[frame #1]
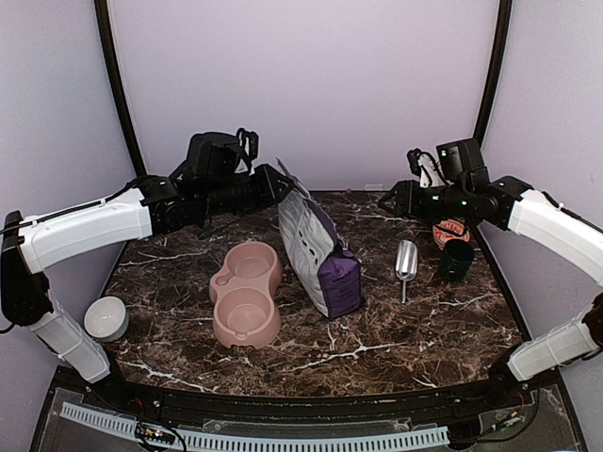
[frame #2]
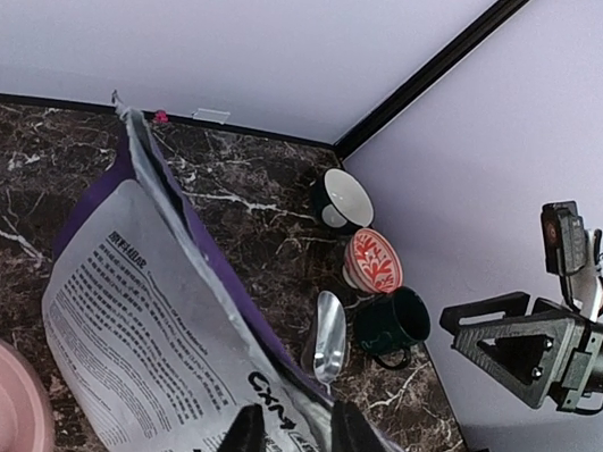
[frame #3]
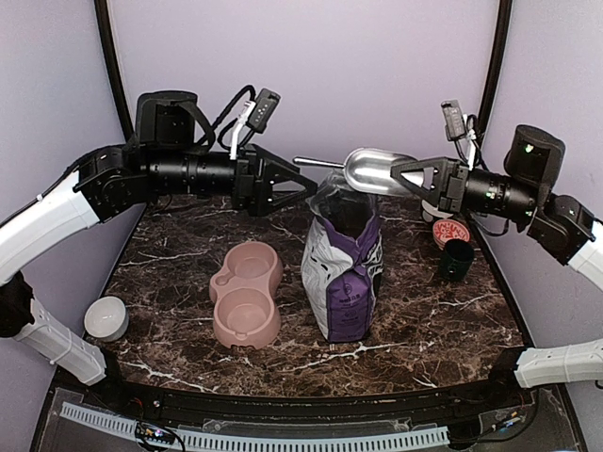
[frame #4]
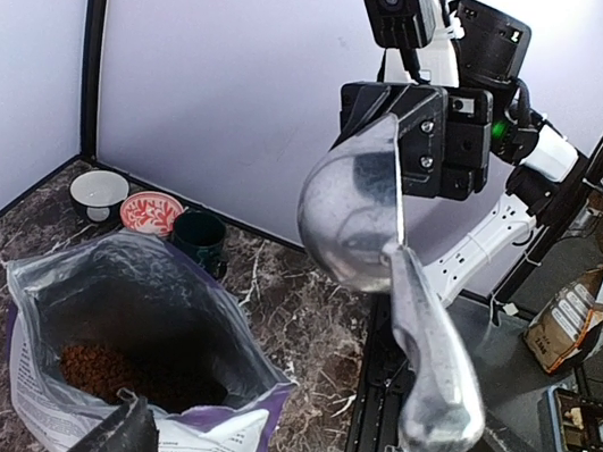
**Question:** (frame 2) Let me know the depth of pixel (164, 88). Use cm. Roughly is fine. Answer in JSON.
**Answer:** {"result_cm": 53}

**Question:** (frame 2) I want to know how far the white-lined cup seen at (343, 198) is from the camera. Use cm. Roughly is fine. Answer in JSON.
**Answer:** {"result_cm": 63}

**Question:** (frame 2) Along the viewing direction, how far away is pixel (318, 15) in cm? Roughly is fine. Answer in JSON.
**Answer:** {"result_cm": 52}

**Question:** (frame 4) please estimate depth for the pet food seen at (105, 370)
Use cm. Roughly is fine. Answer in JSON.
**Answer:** {"result_cm": 36}

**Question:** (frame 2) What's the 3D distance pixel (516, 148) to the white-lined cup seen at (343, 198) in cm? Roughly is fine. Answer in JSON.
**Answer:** {"result_cm": 33}

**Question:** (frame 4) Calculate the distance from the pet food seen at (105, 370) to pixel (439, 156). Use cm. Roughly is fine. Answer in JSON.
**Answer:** {"result_cm": 37}

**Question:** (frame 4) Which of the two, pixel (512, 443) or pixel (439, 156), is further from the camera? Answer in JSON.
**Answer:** {"result": "pixel (439, 156)"}

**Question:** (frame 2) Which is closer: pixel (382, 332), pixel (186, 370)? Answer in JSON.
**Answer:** {"result": "pixel (186, 370)"}

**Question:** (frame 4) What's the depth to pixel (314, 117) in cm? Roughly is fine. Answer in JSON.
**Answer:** {"result_cm": 68}

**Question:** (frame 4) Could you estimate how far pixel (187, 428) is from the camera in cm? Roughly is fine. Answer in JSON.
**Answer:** {"result_cm": 21}

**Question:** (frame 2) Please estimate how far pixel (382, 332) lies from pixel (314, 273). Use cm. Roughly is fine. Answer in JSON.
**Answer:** {"result_cm": 14}

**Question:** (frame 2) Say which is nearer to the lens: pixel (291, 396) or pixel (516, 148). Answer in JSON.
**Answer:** {"result": "pixel (291, 396)"}

